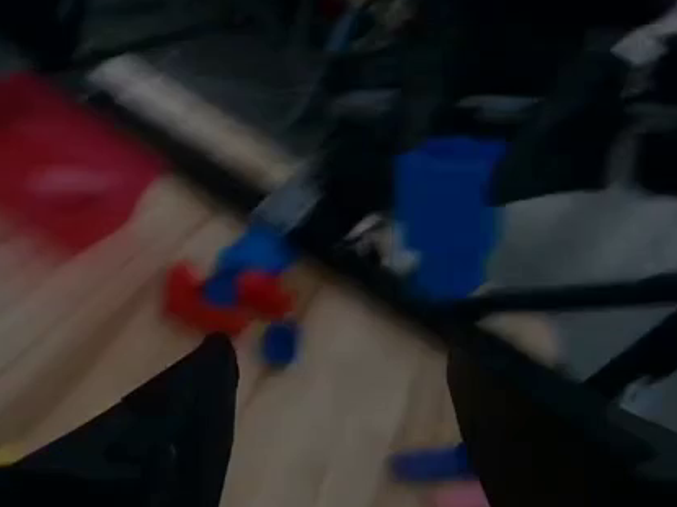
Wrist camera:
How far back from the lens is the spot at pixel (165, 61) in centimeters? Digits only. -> 249
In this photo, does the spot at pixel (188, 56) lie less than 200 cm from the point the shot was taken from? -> nope
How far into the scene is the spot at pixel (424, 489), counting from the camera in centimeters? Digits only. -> 47
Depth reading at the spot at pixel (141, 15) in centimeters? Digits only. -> 273
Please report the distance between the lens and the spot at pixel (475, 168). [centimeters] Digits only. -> 18
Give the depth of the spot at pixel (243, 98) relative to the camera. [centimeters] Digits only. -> 259
